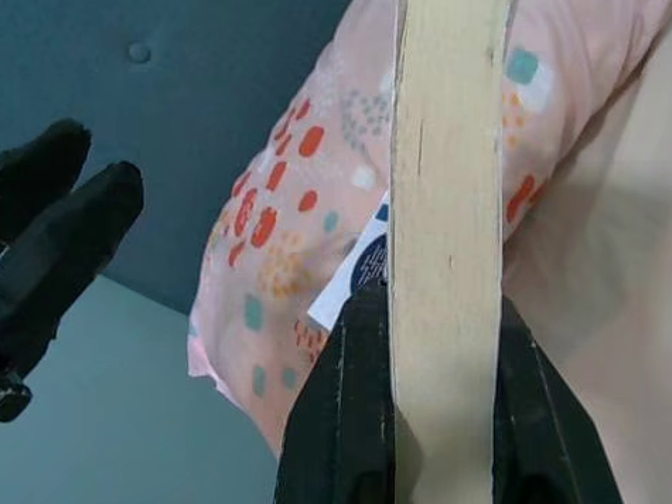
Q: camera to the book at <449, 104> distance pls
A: about 73 mm
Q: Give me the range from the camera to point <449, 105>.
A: about 73 mm
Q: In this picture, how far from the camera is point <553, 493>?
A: about 64 mm
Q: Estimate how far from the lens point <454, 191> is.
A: about 72 mm
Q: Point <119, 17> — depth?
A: about 621 mm
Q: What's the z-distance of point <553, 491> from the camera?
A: about 64 mm
